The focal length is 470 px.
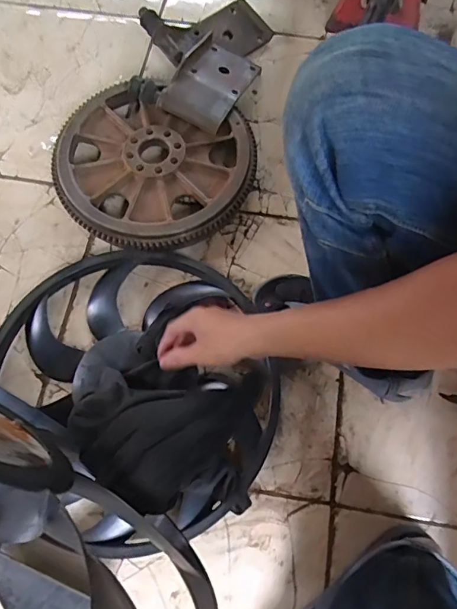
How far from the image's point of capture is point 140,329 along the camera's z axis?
0.688m

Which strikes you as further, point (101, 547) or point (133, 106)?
point (133, 106)

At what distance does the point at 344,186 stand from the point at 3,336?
1.789ft

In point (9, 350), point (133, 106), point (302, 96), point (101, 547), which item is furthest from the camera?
point (133, 106)

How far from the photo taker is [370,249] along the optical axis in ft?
1.213

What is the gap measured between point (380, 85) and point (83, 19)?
819mm

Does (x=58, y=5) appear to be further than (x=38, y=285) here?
Yes

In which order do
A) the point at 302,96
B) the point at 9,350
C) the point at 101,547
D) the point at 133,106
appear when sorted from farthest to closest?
the point at 133,106, the point at 9,350, the point at 101,547, the point at 302,96

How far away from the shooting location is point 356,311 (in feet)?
1.260

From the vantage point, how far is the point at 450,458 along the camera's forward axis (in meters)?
0.632

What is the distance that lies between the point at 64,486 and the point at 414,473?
0.450 meters

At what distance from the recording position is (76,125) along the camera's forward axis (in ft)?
2.440

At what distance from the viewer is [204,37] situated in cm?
80.9

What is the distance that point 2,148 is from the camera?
78.1 cm

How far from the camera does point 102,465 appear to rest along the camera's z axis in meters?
0.507

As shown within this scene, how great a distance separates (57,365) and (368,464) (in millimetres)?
438

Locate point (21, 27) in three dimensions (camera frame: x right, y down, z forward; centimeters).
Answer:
(-39.5, -52.9, 87.3)

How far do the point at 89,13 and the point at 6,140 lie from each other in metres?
0.320

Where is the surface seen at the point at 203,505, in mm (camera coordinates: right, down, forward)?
(-31, 245, 592)

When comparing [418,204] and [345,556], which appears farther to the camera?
[345,556]

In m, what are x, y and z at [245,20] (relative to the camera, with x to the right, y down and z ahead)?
(0.031, -0.536, 0.865)

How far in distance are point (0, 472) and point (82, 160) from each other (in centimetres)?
58.0

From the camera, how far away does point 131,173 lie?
724 mm
